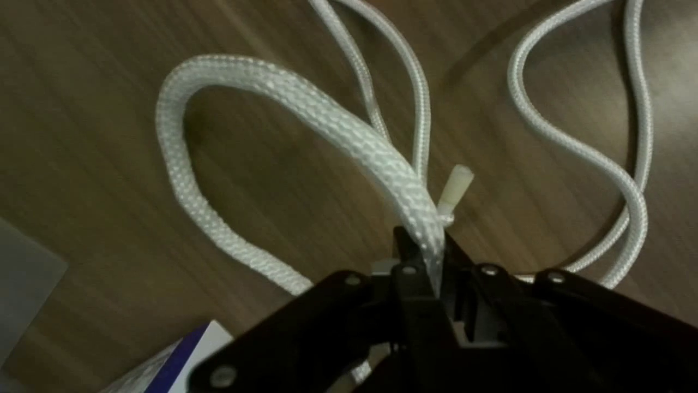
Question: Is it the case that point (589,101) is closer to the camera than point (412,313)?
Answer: Nope

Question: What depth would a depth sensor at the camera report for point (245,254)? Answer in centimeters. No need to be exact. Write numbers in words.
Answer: Twenty-six centimetres

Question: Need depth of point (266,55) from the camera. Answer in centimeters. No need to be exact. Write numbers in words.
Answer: Twenty-one centimetres

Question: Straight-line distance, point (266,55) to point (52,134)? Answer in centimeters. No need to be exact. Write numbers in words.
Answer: Fourteen centimetres

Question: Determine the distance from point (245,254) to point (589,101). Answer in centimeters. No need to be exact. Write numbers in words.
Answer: Twenty-two centimetres

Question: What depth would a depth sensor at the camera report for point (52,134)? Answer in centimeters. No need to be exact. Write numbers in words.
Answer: Twenty-four centimetres

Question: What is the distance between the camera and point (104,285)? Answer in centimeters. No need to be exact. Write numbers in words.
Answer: Twenty-eight centimetres

